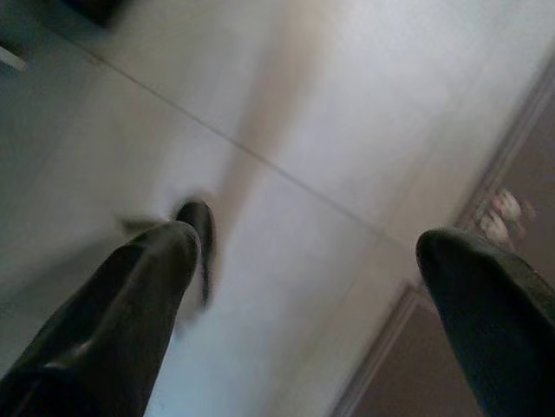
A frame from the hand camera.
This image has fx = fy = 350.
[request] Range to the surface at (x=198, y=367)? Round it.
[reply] The camera is 65 centimeters from the surface at (x=198, y=367).
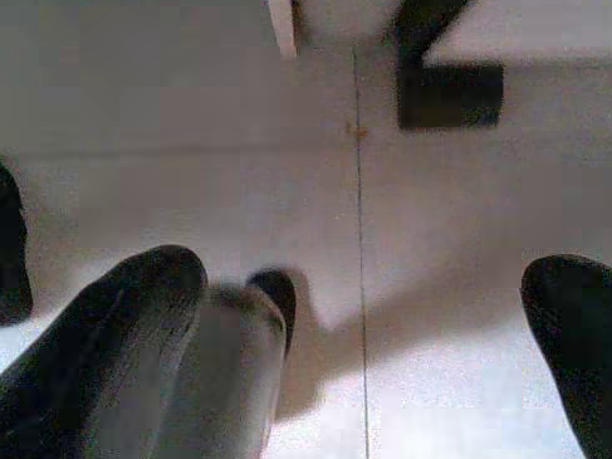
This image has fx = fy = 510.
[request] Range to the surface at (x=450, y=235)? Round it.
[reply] The camera is 62 centimeters from the surface at (x=450, y=235).
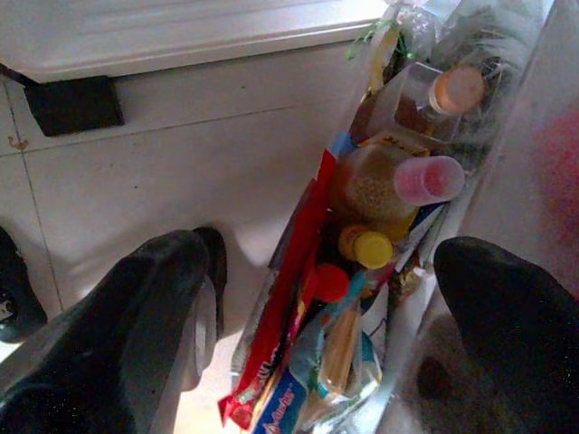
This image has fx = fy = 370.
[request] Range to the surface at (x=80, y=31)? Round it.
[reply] The camera is 46 centimeters from the surface at (x=80, y=31).
